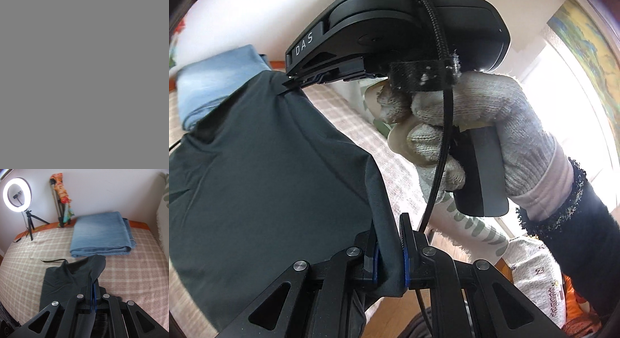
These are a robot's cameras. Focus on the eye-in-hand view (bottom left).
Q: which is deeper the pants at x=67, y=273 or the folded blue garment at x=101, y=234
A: The folded blue garment.
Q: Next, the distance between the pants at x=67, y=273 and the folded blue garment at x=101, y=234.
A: 195 mm.
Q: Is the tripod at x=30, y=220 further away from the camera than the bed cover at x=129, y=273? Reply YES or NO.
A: YES.
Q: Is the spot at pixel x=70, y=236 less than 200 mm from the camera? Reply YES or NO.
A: NO.
